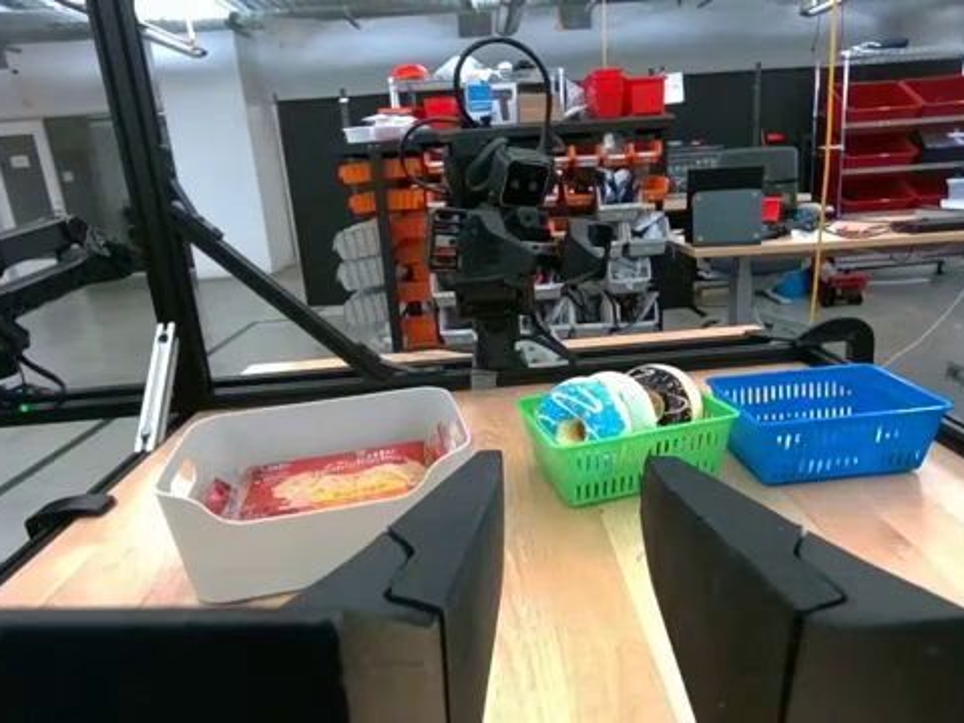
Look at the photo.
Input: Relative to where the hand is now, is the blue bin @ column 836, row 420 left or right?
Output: Right
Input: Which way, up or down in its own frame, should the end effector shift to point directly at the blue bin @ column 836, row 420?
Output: Down
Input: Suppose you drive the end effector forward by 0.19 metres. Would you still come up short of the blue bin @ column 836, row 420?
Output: Yep
